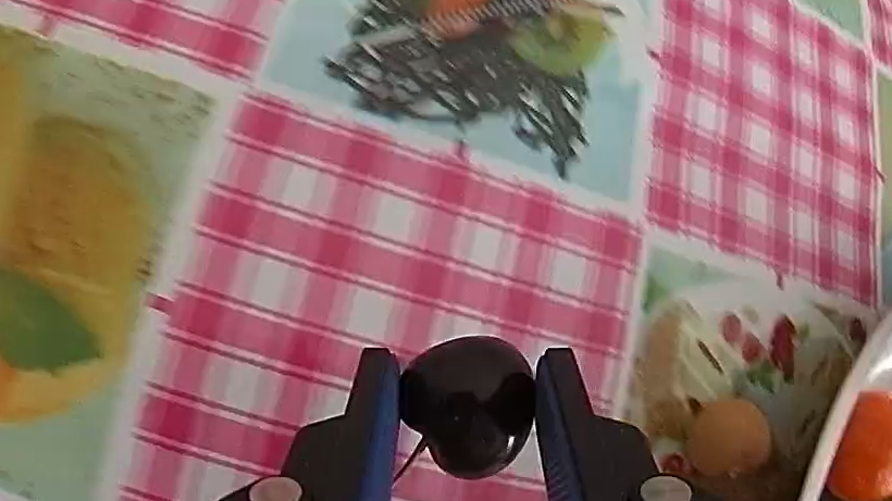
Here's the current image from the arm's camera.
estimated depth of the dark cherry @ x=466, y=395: 119 millimeters
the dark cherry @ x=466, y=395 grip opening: 24 millimeters
